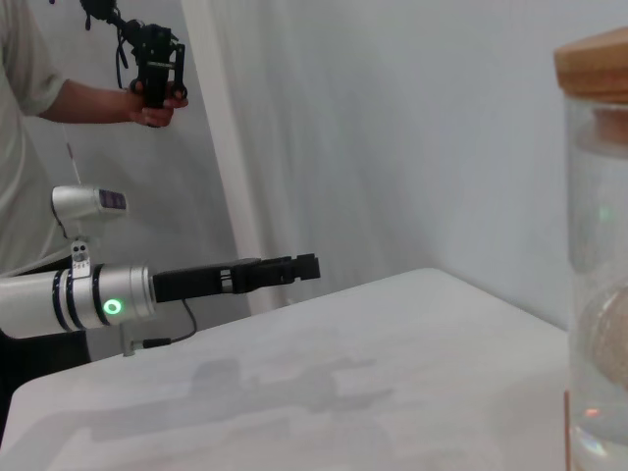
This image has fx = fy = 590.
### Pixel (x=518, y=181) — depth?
28.6in

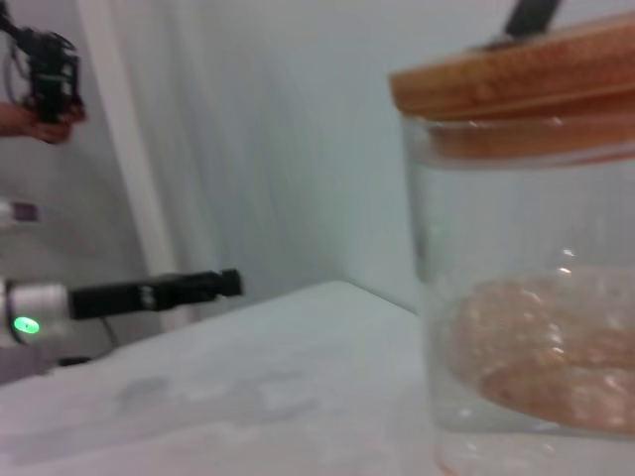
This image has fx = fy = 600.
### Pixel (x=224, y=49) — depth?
44.1in

